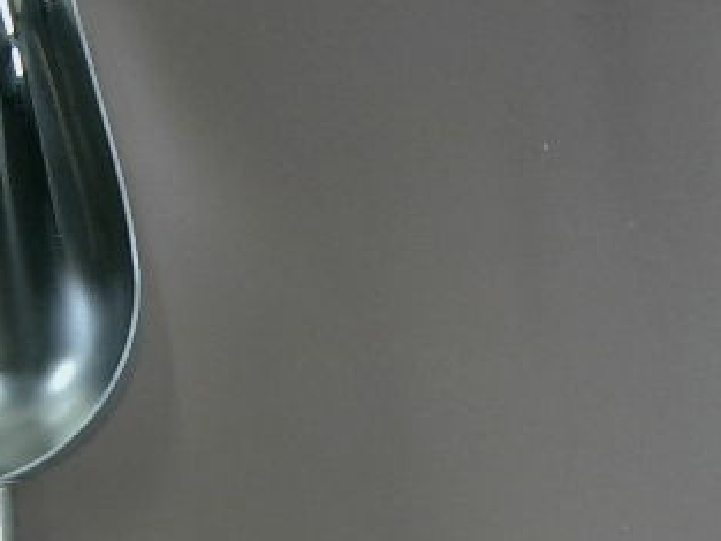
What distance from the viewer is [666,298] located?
0.901ft

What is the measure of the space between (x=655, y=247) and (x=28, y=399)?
16.9 cm

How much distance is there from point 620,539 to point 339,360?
3.45 inches

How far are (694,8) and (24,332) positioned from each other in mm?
192

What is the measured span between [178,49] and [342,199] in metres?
0.058

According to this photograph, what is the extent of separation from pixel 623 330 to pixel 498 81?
0.072 metres

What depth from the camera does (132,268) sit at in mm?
280

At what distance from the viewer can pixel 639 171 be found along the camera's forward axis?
27.6cm

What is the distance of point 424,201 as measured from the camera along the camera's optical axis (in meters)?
0.280

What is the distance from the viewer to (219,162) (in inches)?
11.18

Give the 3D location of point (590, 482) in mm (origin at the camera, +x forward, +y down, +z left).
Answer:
(275, 55, -60)

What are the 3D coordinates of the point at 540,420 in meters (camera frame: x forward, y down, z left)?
(0.276, 0.039, -0.047)

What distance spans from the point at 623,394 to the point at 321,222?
0.091 metres

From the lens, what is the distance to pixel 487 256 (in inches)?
10.95

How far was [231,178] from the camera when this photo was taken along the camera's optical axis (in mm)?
284

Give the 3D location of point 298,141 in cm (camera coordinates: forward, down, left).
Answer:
(28.3, -3.3, 1.6)

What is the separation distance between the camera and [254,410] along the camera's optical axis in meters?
0.282

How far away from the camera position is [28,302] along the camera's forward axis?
0.284 meters
